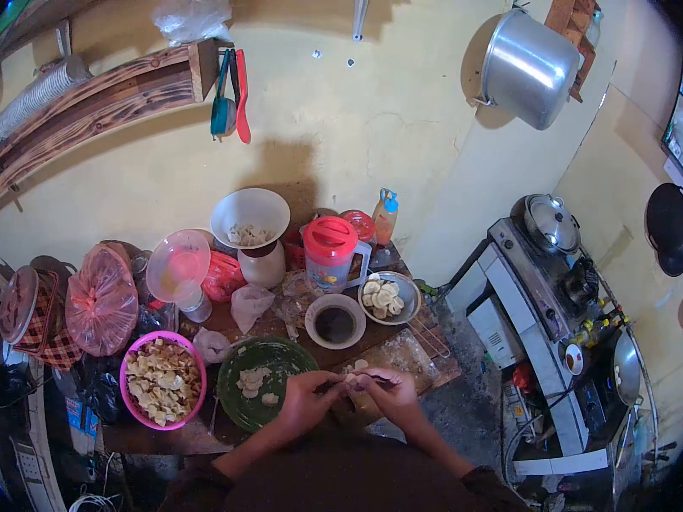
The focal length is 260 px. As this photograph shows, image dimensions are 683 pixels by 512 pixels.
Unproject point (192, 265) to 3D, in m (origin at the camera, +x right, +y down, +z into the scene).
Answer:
(-0.416, 0.029, 0.657)

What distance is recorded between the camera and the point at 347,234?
0.62 m

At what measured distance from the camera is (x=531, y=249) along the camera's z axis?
110.4 cm

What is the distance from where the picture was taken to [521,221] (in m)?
1.22

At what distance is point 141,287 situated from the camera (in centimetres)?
60.1

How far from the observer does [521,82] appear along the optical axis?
1.256ft

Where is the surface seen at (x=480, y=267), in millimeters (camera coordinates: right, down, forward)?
(821, 71, 1397)

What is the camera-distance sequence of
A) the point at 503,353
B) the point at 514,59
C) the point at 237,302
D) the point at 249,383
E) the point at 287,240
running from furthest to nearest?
the point at 503,353, the point at 287,240, the point at 237,302, the point at 249,383, the point at 514,59

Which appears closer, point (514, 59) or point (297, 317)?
point (514, 59)

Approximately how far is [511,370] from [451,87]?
1.65 m

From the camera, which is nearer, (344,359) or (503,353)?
(344,359)

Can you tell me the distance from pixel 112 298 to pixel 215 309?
32.2cm

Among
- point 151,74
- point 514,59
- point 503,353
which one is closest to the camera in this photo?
point 151,74

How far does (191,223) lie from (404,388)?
66.4 cm

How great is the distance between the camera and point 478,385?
1429 mm

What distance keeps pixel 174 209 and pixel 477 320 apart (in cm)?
183.2

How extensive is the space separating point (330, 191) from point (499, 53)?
1.999 feet

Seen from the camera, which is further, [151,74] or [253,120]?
[253,120]

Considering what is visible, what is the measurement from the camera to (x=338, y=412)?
1.877 feet

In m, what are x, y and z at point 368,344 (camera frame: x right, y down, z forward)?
(0.073, 0.241, 0.687)

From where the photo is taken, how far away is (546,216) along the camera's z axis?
3.465 ft

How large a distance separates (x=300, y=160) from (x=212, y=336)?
531 mm

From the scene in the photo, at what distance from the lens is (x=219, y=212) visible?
0.58 metres
